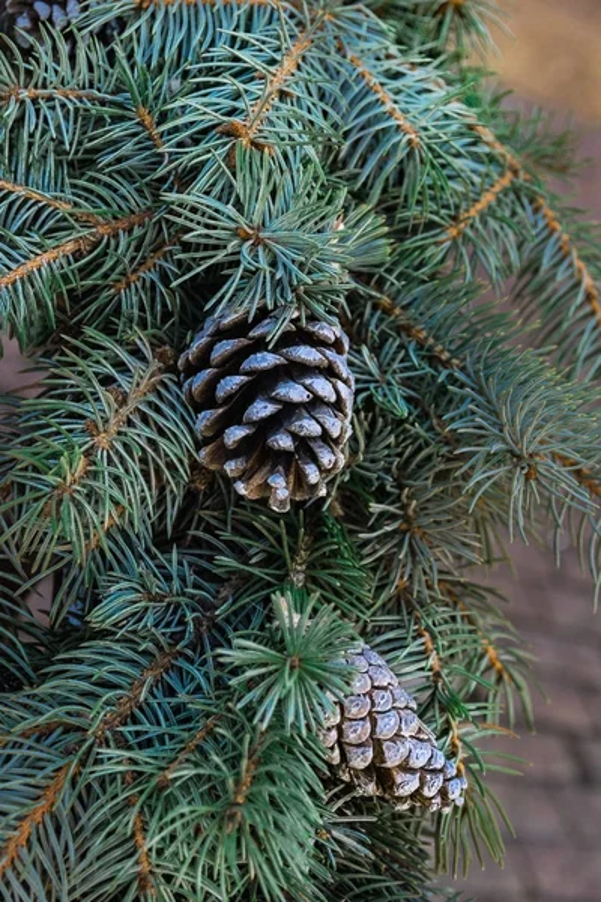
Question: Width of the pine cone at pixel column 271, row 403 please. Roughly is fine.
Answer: 6 cm

